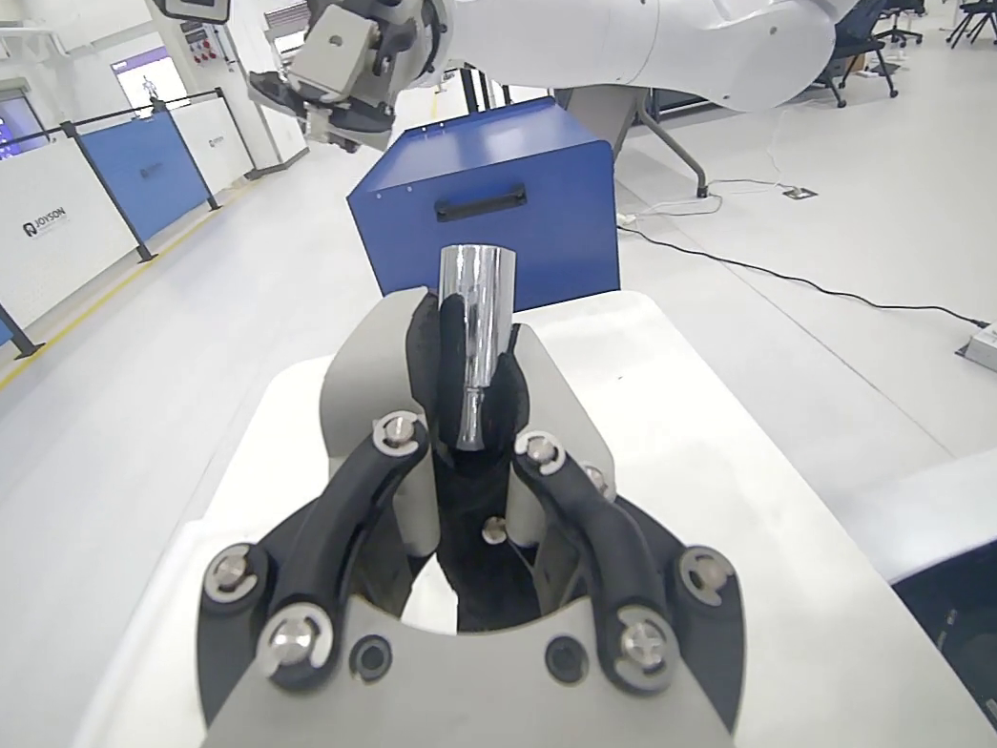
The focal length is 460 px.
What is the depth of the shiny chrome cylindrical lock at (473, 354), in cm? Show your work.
True span ~ 5.1 cm
Endpoints: (469, 450), (478, 245)
Span in the image = sqrt((478 - 469)**2 + (450 - 245)**2) = 205 px
Depth = focal length * true span / span in the image = 460 * 5.1 / 205 = 11.4 cm
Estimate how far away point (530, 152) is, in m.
0.68
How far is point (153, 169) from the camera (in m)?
4.11
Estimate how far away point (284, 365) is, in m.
1.93
